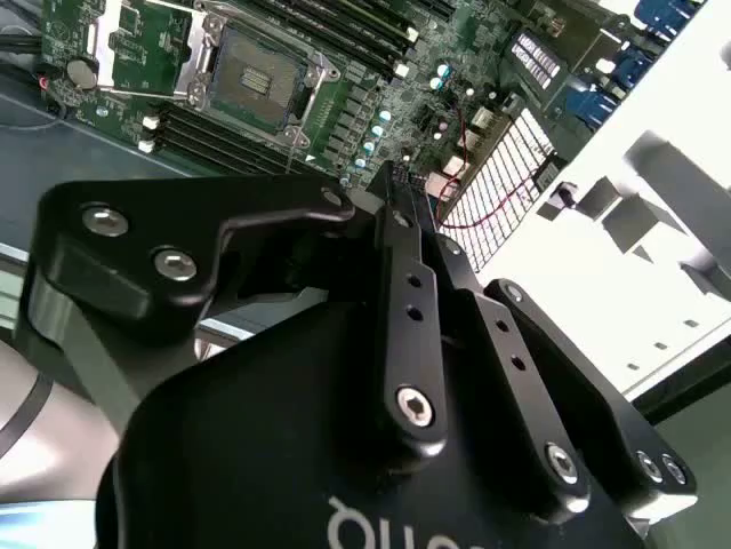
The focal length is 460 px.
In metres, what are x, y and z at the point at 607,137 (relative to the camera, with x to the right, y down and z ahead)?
(0.098, -0.054, 0.180)

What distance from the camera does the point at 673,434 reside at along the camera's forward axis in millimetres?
1826

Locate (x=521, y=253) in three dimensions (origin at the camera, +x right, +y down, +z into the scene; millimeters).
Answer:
(76, -9, 218)

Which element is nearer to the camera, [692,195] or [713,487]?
[692,195]

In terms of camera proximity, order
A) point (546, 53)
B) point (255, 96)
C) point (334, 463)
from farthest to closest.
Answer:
point (255, 96) → point (546, 53) → point (334, 463)

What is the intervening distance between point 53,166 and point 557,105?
314 mm

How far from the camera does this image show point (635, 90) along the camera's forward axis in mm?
169

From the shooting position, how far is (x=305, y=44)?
302 mm

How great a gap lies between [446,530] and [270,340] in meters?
0.040

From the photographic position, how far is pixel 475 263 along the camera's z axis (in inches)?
9.36

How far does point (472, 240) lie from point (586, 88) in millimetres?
96

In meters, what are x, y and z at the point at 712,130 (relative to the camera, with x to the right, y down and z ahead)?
(0.264, -0.107, 0.338)

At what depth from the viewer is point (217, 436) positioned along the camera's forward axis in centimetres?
5.9

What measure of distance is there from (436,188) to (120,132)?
0.248m

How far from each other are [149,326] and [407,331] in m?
0.043

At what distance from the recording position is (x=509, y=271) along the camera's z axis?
224 millimetres

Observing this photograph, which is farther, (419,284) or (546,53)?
(546,53)

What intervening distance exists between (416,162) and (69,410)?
0.385 m

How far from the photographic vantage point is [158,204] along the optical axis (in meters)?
0.084

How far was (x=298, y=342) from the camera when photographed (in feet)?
0.263

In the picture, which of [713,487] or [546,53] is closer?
[546,53]

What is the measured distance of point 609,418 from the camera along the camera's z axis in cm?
9.6

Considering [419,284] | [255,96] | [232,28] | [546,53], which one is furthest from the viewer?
[255,96]
